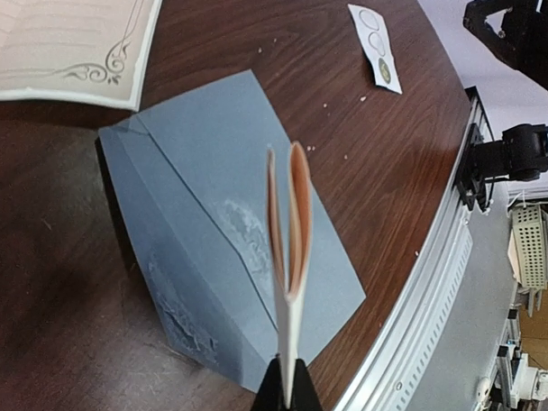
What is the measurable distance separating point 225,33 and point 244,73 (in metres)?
0.04

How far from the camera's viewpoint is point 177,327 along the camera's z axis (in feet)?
0.55

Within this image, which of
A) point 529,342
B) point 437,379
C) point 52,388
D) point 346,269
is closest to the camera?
point 52,388

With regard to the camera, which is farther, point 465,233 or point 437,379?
point 465,233

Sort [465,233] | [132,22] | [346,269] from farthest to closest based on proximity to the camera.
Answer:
1. [465,233]
2. [346,269]
3. [132,22]

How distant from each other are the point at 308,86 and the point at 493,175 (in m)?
0.38

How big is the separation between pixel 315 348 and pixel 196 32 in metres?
0.26

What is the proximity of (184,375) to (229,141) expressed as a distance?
0.15 metres

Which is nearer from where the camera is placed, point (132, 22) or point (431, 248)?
point (132, 22)

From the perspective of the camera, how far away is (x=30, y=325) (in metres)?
0.12

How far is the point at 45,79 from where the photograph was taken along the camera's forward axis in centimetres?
11.6

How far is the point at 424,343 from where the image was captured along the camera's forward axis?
319 mm

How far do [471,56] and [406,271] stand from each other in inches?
19.53

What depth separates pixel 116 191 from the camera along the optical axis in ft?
0.51

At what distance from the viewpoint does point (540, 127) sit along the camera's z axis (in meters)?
0.33

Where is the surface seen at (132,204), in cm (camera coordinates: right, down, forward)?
(-8.1, -0.1, 16.1)

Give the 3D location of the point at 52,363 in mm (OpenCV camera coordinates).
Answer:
(-124, 86, 122)

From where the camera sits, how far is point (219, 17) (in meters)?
0.20

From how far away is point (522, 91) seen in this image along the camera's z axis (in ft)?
1.54

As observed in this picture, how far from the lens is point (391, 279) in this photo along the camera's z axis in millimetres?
289

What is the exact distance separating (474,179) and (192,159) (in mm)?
455

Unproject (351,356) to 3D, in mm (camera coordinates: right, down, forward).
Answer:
(70, 137, 247)

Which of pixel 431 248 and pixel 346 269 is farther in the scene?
pixel 431 248
